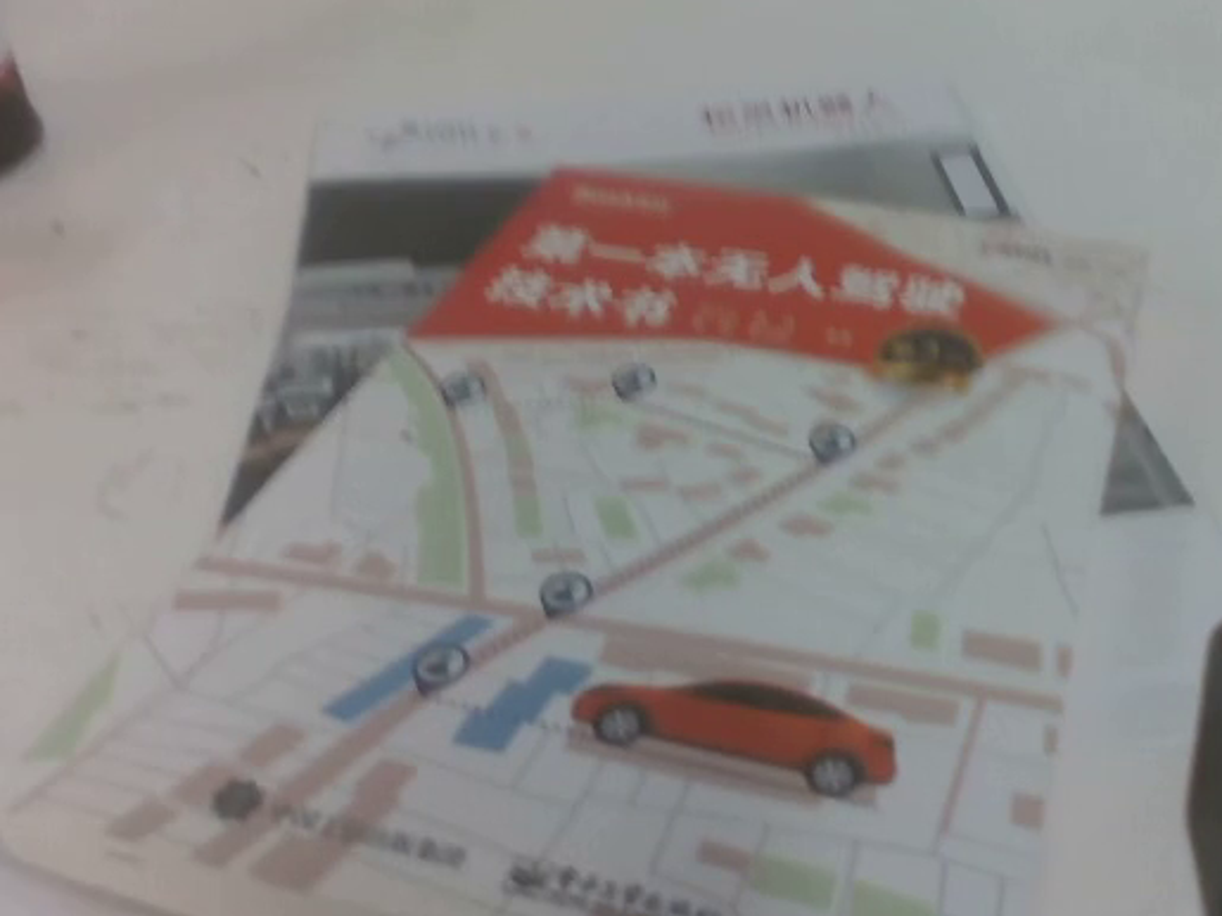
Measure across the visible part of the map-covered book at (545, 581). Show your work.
True span ≈ 18.6 cm
Opposite edges: (228, 527), (1070, 671)
Span in the image = sqrt((1070 - 228)^2 + (671 - 527)^2) = 854 px
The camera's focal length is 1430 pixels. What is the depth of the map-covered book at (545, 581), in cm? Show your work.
Depth = focal length * true span / span in the image = 1430 * 18.6 / 854 = 31.1 cm
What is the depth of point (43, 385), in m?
0.377
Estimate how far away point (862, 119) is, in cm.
48.0
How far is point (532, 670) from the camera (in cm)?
28.4
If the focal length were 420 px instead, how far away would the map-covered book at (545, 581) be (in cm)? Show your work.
Depth = focal length * true span / span in the image = 420 * 18.6 / 854 = 9.1 cm
